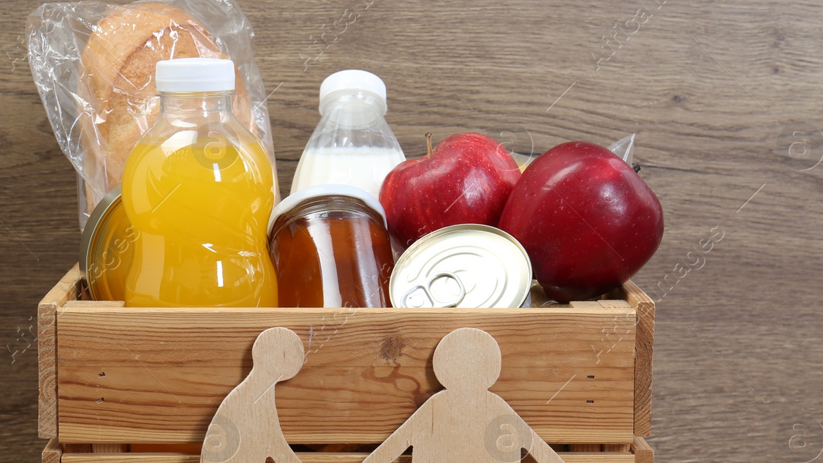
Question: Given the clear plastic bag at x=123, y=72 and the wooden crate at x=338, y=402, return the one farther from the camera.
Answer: the clear plastic bag

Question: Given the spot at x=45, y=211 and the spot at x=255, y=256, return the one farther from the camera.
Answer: the spot at x=45, y=211

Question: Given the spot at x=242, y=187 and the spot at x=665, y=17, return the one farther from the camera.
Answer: the spot at x=665, y=17

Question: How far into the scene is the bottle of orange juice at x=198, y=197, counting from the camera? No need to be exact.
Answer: I'd say 69 cm.

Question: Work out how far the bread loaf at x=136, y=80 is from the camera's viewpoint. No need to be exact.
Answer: It's 78 cm away.

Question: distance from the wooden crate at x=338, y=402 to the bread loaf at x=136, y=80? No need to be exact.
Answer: Approximately 24 cm.

